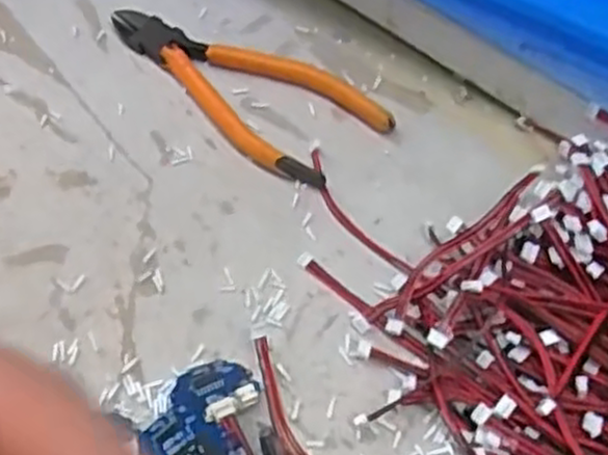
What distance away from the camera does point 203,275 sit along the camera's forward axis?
0.948 ft

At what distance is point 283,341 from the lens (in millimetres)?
277

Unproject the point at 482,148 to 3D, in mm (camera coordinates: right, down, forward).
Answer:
(72, -33, 324)

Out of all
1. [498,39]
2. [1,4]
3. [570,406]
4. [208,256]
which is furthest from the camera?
[1,4]

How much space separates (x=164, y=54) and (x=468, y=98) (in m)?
0.134

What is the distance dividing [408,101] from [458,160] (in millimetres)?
39

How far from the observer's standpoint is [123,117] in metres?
0.329

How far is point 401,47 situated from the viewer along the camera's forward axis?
0.354 metres

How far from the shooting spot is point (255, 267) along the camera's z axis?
291mm

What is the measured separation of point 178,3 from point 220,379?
18.9 cm

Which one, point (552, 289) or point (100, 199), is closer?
point (552, 289)

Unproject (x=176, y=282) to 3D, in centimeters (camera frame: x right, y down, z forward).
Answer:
(-4.7, 2.0, 28.7)

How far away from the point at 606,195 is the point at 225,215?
13.8 cm

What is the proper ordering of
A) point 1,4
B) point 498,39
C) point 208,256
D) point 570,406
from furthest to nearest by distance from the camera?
1. point 1,4
2. point 498,39
3. point 208,256
4. point 570,406

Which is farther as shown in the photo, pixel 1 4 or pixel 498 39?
pixel 1 4

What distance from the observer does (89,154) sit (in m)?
0.311

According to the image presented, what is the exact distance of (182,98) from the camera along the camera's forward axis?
1.102 ft

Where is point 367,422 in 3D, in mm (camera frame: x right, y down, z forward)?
(20, 62, 258)

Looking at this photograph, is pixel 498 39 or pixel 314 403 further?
pixel 498 39

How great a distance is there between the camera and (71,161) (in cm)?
30.8

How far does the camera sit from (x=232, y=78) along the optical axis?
34.0 cm

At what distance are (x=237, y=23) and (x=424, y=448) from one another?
8.13 inches

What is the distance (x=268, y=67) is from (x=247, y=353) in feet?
0.432
